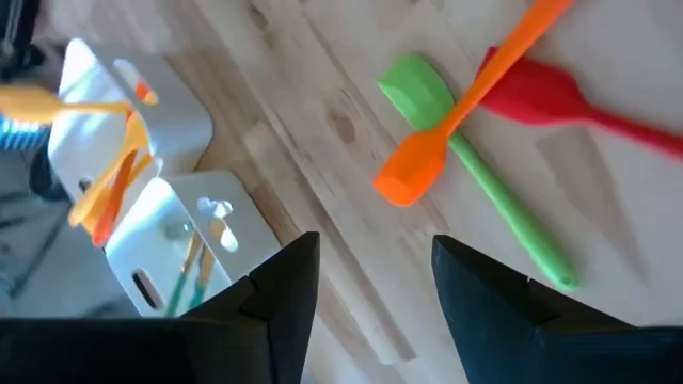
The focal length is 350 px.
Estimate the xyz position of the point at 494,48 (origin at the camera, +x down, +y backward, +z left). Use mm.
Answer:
(-95, -221, -97)

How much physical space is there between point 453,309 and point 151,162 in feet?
1.28

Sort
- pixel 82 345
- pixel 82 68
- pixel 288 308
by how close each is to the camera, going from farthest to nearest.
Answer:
pixel 82 68, pixel 288 308, pixel 82 345

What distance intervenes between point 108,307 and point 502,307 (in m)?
3.48

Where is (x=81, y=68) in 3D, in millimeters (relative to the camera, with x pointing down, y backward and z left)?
(-130, -351, 269)

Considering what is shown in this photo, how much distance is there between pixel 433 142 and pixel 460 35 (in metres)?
0.07

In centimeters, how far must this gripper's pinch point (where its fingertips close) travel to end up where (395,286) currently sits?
22.2

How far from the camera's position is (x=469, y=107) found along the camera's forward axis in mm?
229

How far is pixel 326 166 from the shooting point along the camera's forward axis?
31.8cm

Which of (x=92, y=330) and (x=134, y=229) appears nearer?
(x=92, y=330)

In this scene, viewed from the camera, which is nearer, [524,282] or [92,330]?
[92,330]

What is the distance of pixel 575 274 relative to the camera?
9.32 inches

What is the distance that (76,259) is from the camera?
2851 mm

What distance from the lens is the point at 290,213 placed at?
14.06 inches

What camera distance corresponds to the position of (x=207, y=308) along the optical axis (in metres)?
0.06

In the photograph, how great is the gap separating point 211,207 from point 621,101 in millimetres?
323

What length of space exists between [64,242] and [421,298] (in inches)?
138.75

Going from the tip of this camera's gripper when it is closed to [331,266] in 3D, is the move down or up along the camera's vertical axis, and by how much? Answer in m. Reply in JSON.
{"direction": "down", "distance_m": 0.053}

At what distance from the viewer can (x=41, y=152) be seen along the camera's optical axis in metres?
0.55

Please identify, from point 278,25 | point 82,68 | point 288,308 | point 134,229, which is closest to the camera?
point 288,308

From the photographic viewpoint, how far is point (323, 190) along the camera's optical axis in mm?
328

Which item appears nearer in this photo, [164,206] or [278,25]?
[278,25]

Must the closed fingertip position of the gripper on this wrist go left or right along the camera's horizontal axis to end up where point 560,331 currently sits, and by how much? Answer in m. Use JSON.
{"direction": "right", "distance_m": 0.024}

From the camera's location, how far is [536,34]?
20.2cm

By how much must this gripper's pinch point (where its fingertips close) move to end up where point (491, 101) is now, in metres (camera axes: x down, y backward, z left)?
(-0.081, -0.119, -0.088)

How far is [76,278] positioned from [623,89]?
3806 mm

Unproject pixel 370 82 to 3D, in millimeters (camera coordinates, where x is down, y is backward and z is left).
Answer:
(-89, -273, -21)
